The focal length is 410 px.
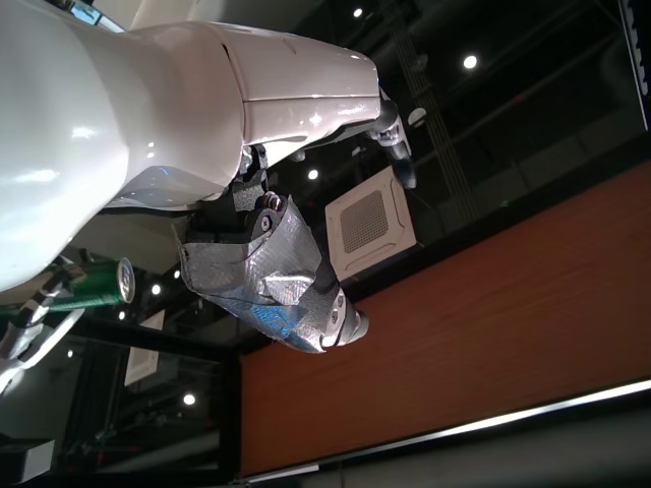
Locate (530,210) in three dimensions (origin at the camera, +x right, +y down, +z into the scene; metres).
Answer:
(0.300, -0.051, 0.619)

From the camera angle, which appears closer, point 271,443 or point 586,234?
point 586,234

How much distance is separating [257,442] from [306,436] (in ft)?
0.47

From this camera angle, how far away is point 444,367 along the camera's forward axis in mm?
639

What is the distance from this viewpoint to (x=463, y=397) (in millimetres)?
604

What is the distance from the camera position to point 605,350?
0.51 meters

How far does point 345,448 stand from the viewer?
0.71 meters

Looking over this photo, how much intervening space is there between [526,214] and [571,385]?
0.25m

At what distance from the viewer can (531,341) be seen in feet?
1.86

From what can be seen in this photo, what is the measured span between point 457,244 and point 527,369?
22.3 cm

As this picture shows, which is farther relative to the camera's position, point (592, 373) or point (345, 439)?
point (345, 439)

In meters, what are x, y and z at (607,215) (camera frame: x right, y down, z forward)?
(0.378, -0.040, 0.555)

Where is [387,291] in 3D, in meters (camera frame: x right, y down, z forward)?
(0.097, 0.088, 0.759)

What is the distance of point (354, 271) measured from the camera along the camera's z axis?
319.9cm

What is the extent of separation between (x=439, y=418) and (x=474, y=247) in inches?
10.89

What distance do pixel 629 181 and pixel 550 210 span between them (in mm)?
103

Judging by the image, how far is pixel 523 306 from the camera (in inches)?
23.25

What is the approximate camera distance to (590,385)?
1.656ft

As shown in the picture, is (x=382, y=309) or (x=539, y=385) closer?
(x=539, y=385)

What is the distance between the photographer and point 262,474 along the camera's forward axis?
81.0 centimetres

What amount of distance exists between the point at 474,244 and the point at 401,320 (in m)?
0.18
